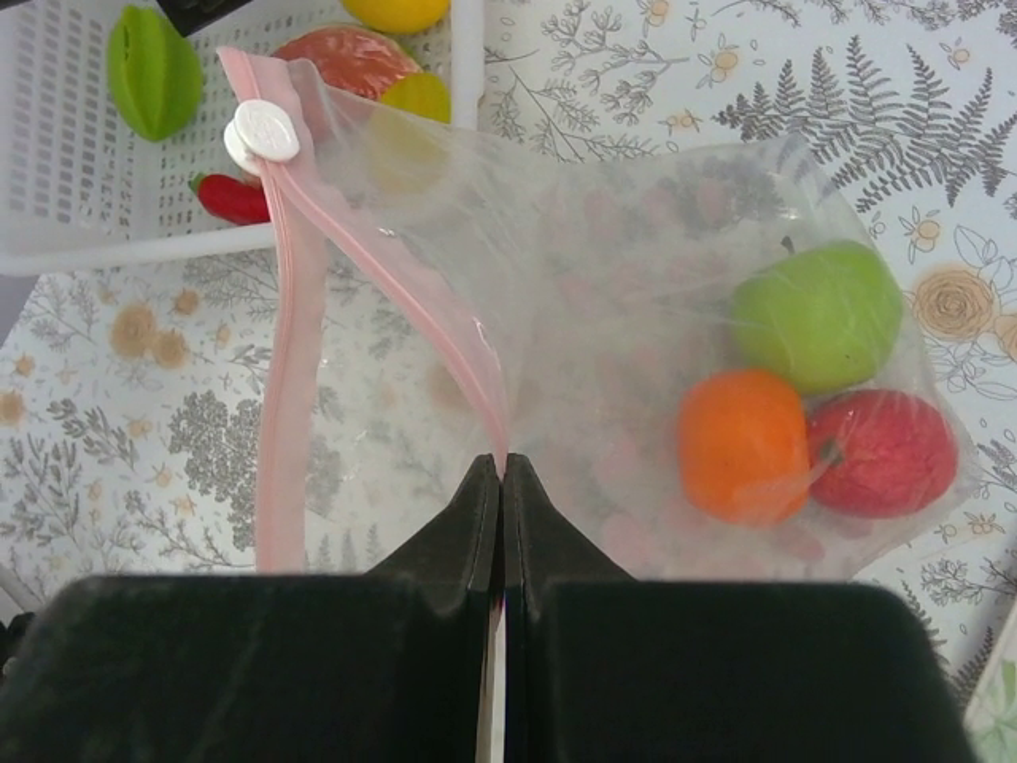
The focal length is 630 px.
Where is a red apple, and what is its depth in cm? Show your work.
Pixel: (884, 453)
Edges: (811, 453), (957, 453)
Span in pixels = 957 - 811 = 146 px
True span ≈ 6.5 cm
Distance from the camera = focal length × true span / span in pixels = 630 × 6.5 / 146 = 28.0 cm
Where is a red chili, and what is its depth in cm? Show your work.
Pixel: (231, 199)
Edges: (224, 218), (238, 179)
Span in pixels = √((238 - 224)² + (218 - 179)²) = 41 px
True span ≈ 2.9 cm
Distance from the camera = focal length × true span / span in pixels = 630 × 2.9 / 41 = 44.6 cm
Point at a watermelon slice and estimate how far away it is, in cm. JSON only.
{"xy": [355, 59], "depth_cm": 40.9}
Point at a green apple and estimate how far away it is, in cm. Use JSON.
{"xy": [817, 318], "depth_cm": 31.3}
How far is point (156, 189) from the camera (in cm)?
49.1
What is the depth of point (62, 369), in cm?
51.1
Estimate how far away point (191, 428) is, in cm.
46.8
